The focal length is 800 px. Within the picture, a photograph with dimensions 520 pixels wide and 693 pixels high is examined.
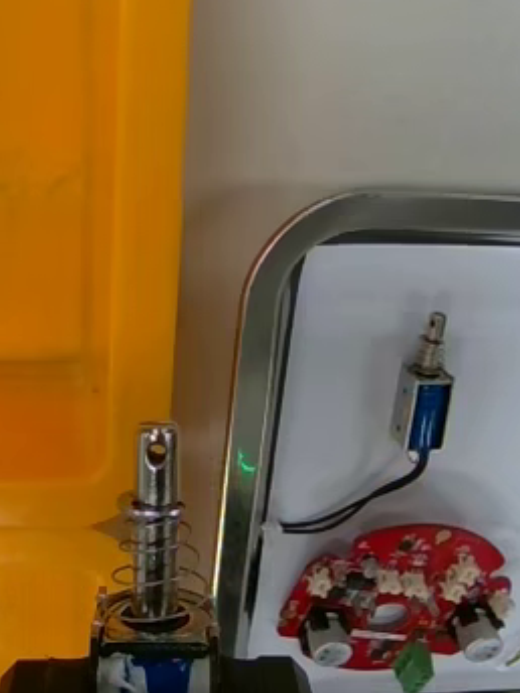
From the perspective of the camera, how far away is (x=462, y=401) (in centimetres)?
31.0

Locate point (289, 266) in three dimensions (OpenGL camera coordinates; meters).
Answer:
(0.008, 0.024, -0.241)

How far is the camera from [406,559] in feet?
1.045

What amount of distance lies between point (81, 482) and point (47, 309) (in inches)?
2.79

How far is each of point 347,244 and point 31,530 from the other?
138 mm

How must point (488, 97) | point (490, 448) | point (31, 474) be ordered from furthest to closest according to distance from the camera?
point (490, 448) → point (488, 97) → point (31, 474)

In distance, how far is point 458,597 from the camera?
12.90 inches

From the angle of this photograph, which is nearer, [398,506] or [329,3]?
[329,3]

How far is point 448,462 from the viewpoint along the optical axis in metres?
0.321

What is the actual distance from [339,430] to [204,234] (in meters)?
0.092

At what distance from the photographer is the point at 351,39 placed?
0.247m

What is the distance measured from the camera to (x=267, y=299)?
0.799 ft

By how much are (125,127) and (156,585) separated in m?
0.110

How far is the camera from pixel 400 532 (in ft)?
1.023

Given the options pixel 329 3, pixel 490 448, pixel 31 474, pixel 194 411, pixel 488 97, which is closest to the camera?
pixel 31 474

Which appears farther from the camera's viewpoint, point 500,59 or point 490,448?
point 490,448

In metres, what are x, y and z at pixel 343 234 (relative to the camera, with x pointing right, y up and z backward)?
(0.027, 0.037, -0.266)

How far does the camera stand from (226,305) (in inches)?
10.78

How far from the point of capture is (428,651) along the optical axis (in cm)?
35.2

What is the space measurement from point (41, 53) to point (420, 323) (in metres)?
0.159

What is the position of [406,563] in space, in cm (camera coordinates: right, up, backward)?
(5.6, -8.4, -32.0)

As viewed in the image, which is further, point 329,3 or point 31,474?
point 329,3

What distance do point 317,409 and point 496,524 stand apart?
0.099 m
